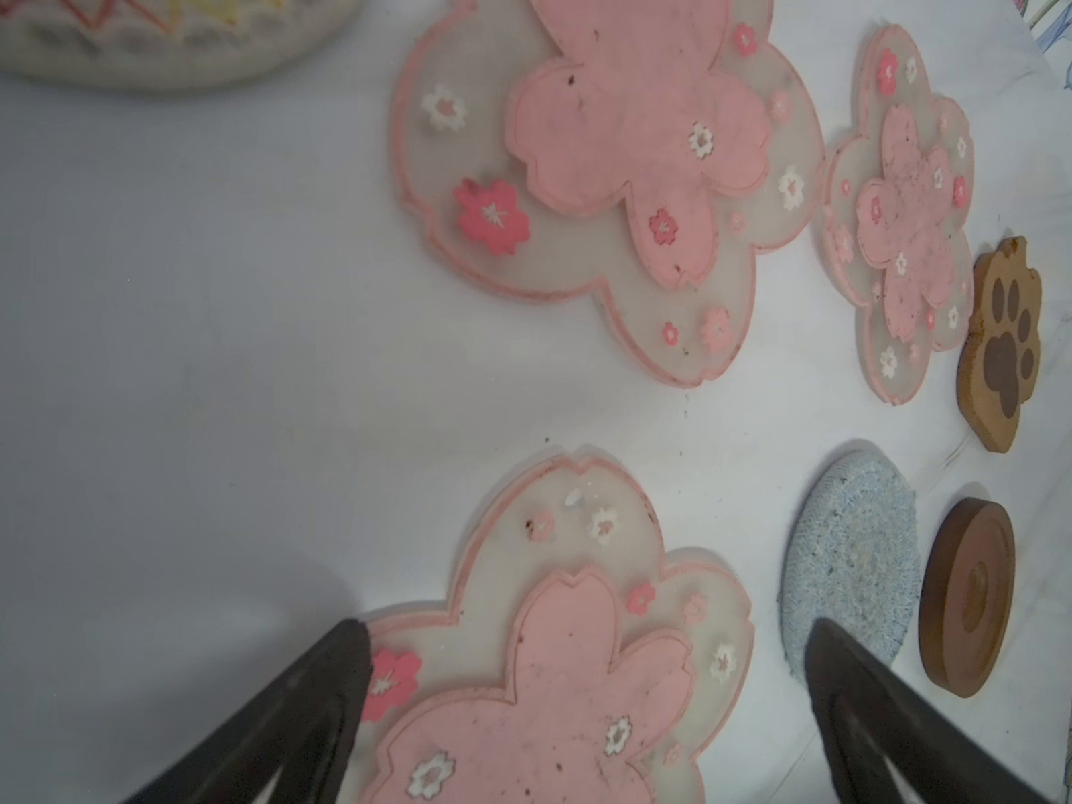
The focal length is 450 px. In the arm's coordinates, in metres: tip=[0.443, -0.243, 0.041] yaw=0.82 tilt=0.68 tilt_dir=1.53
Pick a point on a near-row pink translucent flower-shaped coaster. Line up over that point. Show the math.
Near-row pink translucent flower-shaped coaster: pixel (563, 668)
Spot straight below the gripper: (521, 591)
Error right in the picture ~ 0.013 m
Error up in the picture ~ -0.024 m
Picture right, in the arm's axes = (cos(yaw), sin(yaw)) = (cos(0.82), sin(0.82)) = (0.682, 0.731)
Picture up, in the arm's axes = (-sin(yaw), cos(yaw)) = (-0.731, 0.682)
Move = error right * picture right + error up * picture up = 0.013 * (0.682, 0.731) + (-0.024) * (-0.731, 0.682) = (0.026, -0.007) m
Goal = tip + move = (0.443, -0.243) + (0.026, -0.007) = (0.469, -0.250) m
Length of the move = sqrt(0.026**2 + (-0.007)**2) = 0.027 m
Already lined up (within 0.02 m)? 0.027 >= 0.02, so no
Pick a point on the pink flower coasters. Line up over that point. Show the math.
Pink flower coasters: pixel (613, 175)
Spot straight below the gripper: (521, 591)
Error right in the picture ~ 0.027 m
Error up in the picture ~ 0.106 m
Picture right, in the arm's axes = (cos(yaw), sin(yaw)) = (cos(0.82), sin(0.82)) = (0.682, 0.731)
Picture up, in the arm's axes = (-sin(yaw), cos(yaw)) = (-0.731, 0.682)
Move = error right * picture right + error up * picture up = 0.027 * (0.682, 0.731) + 0.106 * (-0.731, 0.682) = (-0.059, 0.092) m
Goal = tip + move = (0.443, -0.243) + (-0.059, 0.092) = (0.384, -0.151) m
Length of the move = sqrt((-0.059)**2 + 0.092**2) = 0.109 m
Already lined up (within 0.02 m)? 0.109 >= 0.02, so no
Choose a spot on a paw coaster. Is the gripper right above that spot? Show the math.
Paw coaster: pixel (1001, 349)
Spot straight below the gripper: (521, 591)
Error right in the picture ~ 0.318 m
Error up in the picture ~ 0.067 m
Picture right, in the arm's axes = (cos(yaw), sin(yaw)) = (cos(0.82), sin(0.82)) = (0.682, 0.731)
Picture up, in the arm's axes = (-sin(yaw), cos(yaw)) = (-0.731, 0.682)
Move = error right * picture right + error up * picture up = 0.318 * (0.682, 0.731) + 0.067 * (-0.731, 0.682) = (0.168, 0.278) m
Goal = tip + move = (0.443, -0.243) + (0.168, 0.278) = (0.611, 0.035) m
Length of the move = sqrt(0.168**2 + 0.278**2) = 0.325 m
Lined up (within 0.02 m)? 0.325 >= 0.02, so no
